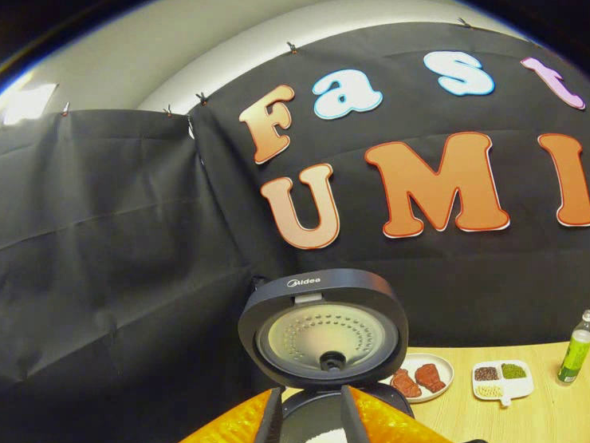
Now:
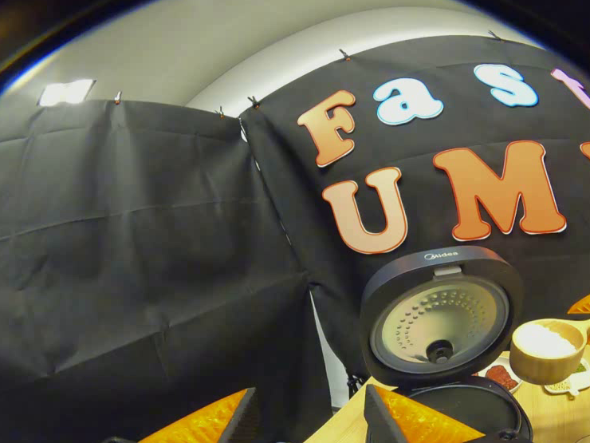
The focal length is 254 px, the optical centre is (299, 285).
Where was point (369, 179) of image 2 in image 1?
[302, 176]
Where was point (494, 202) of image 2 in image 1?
[428, 198]
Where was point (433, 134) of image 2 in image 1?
[369, 127]
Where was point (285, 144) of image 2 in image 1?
[228, 140]
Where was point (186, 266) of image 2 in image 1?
[129, 271]
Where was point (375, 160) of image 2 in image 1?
[310, 156]
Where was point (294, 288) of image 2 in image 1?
[238, 283]
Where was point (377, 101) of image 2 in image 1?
[315, 95]
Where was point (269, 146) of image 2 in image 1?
[214, 142]
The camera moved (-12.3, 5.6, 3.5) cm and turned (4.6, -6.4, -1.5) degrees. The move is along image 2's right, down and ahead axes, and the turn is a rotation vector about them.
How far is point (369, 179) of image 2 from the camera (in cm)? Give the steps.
Same point in image 1: (302, 176)
Lens distortion: too large to triangulate
Estimated depth ≈ 77.4 cm
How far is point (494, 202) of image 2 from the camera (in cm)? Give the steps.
Same point in image 1: (428, 198)
Lens distortion: too large to triangulate
Estimated depth ≈ 50.6 cm
